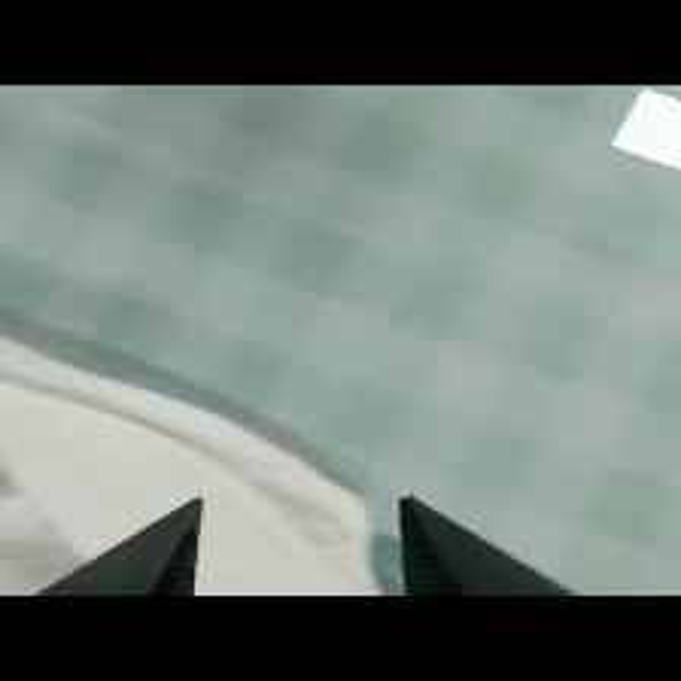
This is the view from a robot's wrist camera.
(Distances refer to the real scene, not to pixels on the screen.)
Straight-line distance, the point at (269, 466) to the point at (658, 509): 222 mm.
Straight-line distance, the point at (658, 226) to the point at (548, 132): 87 mm.
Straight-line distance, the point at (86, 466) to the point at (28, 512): 39 mm.
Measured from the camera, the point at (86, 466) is 399 mm away.
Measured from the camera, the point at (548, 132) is 432 mm away.
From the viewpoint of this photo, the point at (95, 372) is 421 mm away.
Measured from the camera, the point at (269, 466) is 404 mm away.
